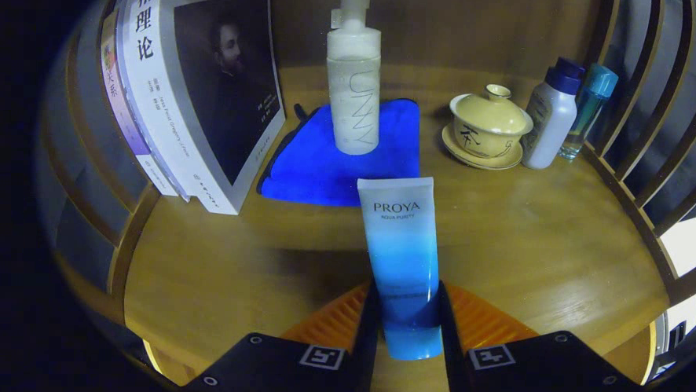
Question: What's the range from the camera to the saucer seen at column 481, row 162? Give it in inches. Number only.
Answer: 8.3

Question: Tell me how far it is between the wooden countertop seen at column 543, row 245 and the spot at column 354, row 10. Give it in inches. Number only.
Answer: 9.9

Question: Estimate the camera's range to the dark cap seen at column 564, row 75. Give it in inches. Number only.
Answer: 5.4

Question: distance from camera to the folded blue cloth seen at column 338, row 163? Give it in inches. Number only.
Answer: 8.5

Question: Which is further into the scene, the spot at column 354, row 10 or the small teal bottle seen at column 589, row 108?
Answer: small teal bottle seen at column 589, row 108

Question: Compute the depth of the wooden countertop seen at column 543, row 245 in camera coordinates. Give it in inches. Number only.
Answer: 6.2

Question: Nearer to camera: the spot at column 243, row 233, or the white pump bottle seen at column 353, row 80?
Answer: white pump bottle seen at column 353, row 80

